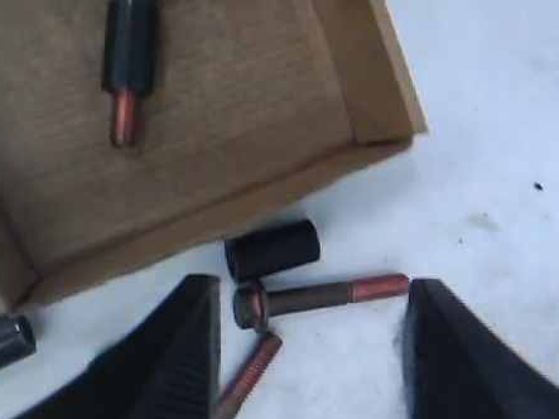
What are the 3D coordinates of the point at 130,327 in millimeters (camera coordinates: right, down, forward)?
(-55, 43, 239)

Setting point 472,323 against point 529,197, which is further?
point 529,197

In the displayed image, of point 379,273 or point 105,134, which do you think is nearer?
point 105,134

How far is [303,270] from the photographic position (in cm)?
25.6

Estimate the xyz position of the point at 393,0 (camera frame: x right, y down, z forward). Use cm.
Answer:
(4.8, -8.9, 25.7)

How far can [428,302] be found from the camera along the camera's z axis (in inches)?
4.10

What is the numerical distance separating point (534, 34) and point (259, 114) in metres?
0.14

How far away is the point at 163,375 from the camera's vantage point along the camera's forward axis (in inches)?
3.29

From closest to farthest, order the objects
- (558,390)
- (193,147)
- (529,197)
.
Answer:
1. (558,390)
2. (193,147)
3. (529,197)

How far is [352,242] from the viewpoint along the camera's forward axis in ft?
0.86

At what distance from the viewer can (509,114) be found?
27.8 cm

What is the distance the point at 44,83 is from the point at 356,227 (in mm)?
132

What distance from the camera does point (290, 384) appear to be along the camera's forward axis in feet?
0.85

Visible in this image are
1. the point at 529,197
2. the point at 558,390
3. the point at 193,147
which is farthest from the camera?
the point at 529,197

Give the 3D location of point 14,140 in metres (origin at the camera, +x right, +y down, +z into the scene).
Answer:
(-0.091, -0.024, 0.220)

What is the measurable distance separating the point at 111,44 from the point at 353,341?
0.498 ft

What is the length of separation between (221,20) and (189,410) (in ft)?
0.56

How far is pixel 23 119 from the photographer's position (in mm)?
220

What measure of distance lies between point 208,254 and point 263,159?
4.2cm

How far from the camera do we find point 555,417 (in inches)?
2.89

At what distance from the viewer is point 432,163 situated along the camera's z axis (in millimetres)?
269

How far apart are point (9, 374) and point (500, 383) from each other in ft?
0.64

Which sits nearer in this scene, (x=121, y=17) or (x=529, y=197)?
(x=121, y=17)
